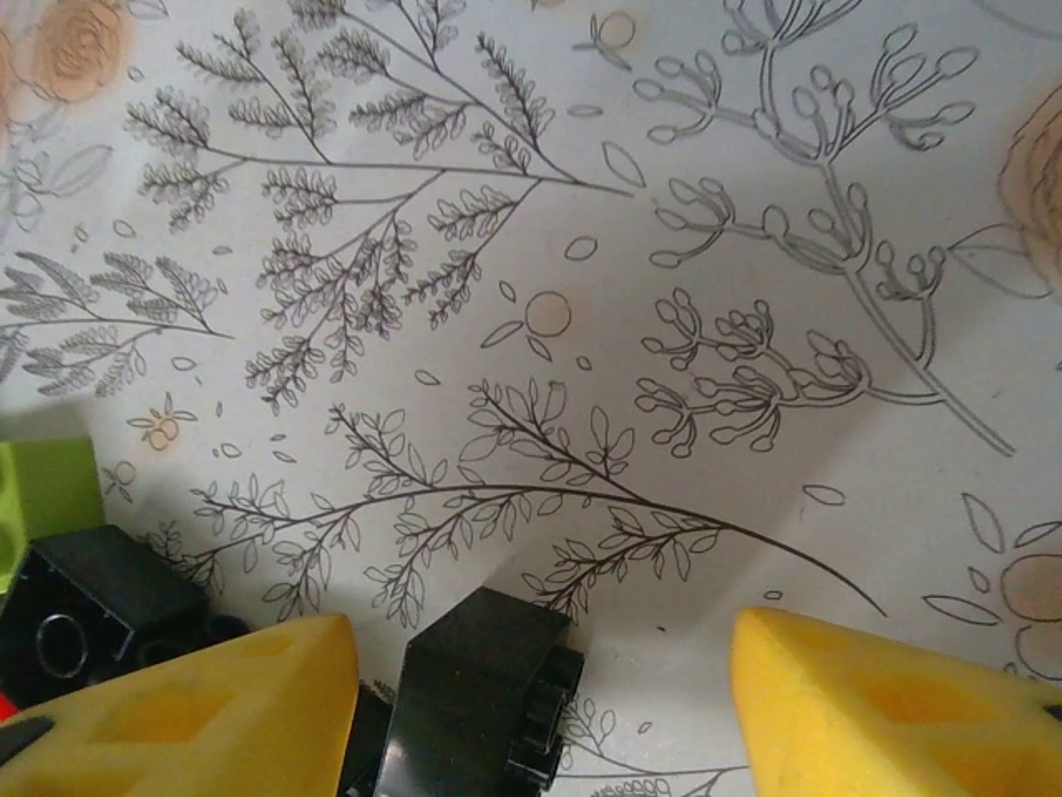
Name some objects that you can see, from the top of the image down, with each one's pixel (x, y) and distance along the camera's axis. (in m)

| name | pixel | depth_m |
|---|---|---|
| green toy brick | [47, 487] | 0.145 |
| black toy brick | [78, 605] | 0.126 |
| black toy brick | [485, 689] | 0.094 |

